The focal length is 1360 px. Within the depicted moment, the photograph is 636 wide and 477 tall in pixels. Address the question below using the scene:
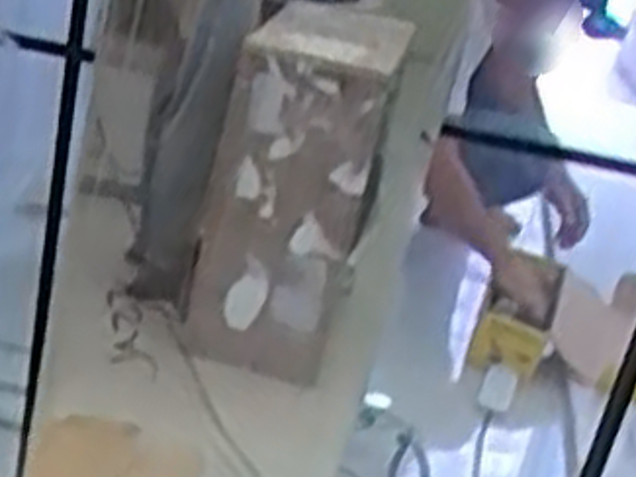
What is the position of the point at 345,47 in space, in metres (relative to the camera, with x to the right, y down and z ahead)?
(0.051, -0.368, 2.671)

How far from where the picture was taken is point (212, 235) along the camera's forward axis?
262.9 cm

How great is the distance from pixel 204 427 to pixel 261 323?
10.18 inches

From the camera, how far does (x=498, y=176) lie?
291.1cm

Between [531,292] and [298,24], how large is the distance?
72.4 cm

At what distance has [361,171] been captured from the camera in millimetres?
2516

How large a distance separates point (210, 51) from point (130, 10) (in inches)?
11.96

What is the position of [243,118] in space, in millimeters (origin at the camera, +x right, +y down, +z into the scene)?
(-138, -224, 2545)

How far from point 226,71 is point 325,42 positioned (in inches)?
9.45

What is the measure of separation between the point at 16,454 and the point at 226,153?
0.754 m

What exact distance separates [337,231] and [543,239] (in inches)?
21.81

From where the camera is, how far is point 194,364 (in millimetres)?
2624

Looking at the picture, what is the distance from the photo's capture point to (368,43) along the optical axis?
263.6 centimetres

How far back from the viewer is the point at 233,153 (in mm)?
2524

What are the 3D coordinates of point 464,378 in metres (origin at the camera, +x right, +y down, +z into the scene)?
(0.271, 0.263, 2.632)

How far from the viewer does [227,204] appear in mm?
2539

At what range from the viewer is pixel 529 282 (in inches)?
107.54

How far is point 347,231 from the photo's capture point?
8.370 feet
